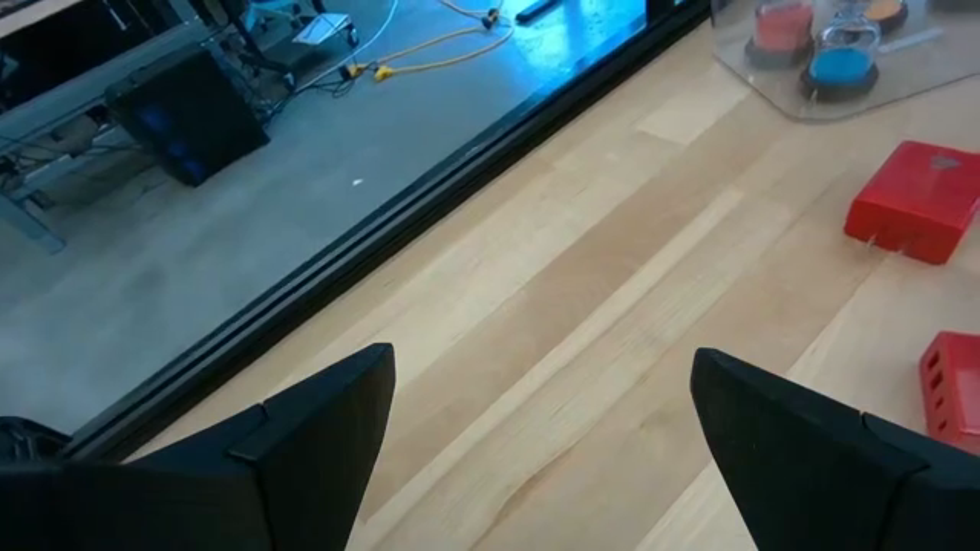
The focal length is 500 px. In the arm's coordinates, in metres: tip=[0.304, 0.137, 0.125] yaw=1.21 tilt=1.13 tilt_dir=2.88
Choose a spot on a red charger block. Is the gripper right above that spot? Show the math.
Red charger block: at (913, 207)
Spot straight below the gripper: (591, 548)
Gap right in the image ~ 0.178 m
Gap up in the image ~ 0.128 m
Image right, in the arm's axes = (cos(yaw), sin(yaw)) = (cos(1.21), sin(1.21)) = (0.353, 0.936)
Image up, in the arm's axes = (-sin(yaw), cos(yaw)) = (-0.936, 0.353)
Move = gap right * image right + gap up * image up = 0.178 * (0.353, 0.936) + 0.128 * (-0.936, 0.353) = (-0.057, 0.212) m
New position = tip + move = (0.304, 0.137) + (-0.057, 0.212) = (0.247, 0.349) m
Distance to move = sqrt((-0.057)**2 + 0.212**2) = 0.220 m
Lined up (within 0.02 m)? 0.220 >= 0.02, so no
